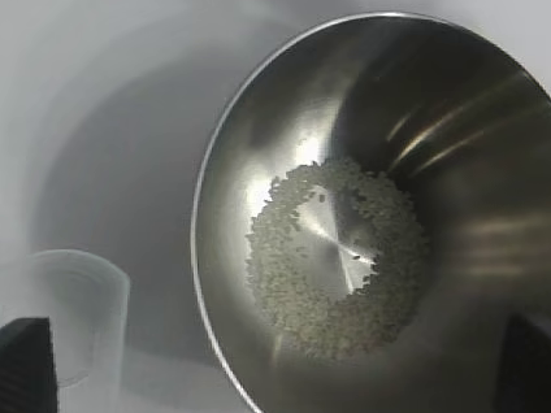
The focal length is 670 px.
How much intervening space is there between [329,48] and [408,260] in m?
0.14

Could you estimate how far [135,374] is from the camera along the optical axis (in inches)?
14.10

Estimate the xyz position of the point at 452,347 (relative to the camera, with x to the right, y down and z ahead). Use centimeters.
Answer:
(9.7, 7.7, 36.9)

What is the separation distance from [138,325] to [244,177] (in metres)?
0.10

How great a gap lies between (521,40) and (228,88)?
0.21m

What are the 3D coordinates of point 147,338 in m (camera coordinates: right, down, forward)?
(-0.069, 0.071, 0.362)

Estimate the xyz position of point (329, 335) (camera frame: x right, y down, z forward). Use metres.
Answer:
(0.031, 0.073, 0.380)

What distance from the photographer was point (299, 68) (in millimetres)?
332

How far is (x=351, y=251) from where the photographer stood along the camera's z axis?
1.286 ft

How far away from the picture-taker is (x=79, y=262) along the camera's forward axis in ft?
1.17

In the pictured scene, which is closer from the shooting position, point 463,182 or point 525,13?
point 463,182

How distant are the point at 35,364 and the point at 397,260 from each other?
11.96 inches

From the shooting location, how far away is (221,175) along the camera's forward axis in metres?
0.37

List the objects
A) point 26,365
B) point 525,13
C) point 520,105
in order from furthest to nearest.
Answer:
point 525,13 → point 520,105 → point 26,365

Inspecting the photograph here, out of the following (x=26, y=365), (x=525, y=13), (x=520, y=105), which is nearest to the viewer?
(x=26, y=365)

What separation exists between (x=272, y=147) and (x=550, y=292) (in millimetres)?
167

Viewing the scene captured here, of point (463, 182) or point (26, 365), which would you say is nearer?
point (26, 365)

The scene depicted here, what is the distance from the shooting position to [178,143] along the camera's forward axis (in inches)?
15.03

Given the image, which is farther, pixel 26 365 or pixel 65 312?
pixel 65 312

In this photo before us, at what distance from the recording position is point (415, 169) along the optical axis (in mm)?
392

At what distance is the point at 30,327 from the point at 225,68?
301 mm

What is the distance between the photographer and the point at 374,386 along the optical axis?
367 mm

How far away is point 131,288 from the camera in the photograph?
0.36m
